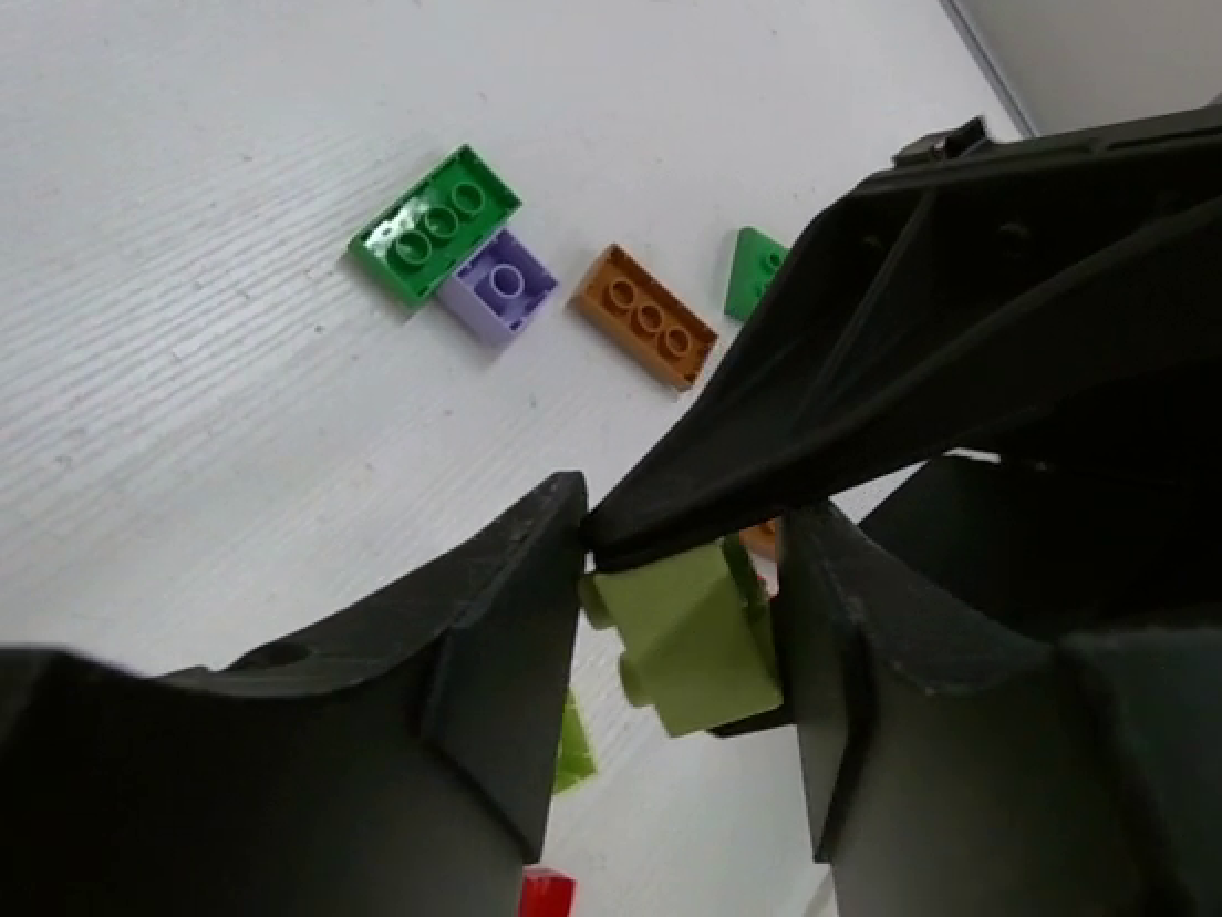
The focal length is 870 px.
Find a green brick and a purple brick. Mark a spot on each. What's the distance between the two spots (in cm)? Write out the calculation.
Green brick: pixel (410, 246), depth ≈ 31.8 cm
Purple brick: pixel (499, 286), depth ≈ 33.1 cm
Offset in the image plane ≈ 3.2 cm
Depth offset = 33.1 - 31.8 = 1.3 cm
Total distance = √(offset in the image plane² + depth offset²) = √(3.2² + 1.3²) = 3.5 cm
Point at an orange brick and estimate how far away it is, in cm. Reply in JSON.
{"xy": [623, 297], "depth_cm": 37.2}
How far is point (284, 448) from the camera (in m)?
0.283
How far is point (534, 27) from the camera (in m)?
0.384
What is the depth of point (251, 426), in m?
0.279
